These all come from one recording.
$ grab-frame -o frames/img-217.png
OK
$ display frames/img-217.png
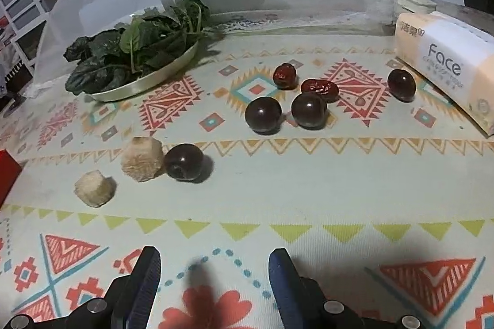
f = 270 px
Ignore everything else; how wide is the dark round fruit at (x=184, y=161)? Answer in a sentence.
The dark round fruit at (x=184, y=161) is approximately 0.028 metres in width.
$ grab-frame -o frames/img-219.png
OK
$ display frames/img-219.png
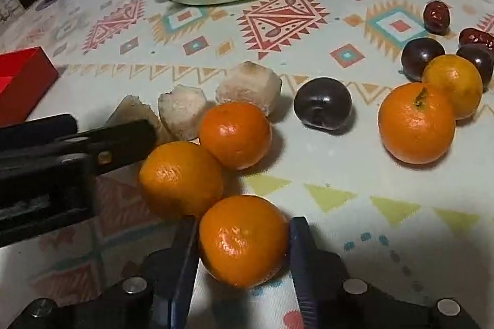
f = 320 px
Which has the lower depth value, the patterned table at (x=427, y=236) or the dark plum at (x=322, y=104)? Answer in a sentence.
Looking at the patterned table at (x=427, y=236) and the dark plum at (x=322, y=104), the camera sits closer to the patterned table.
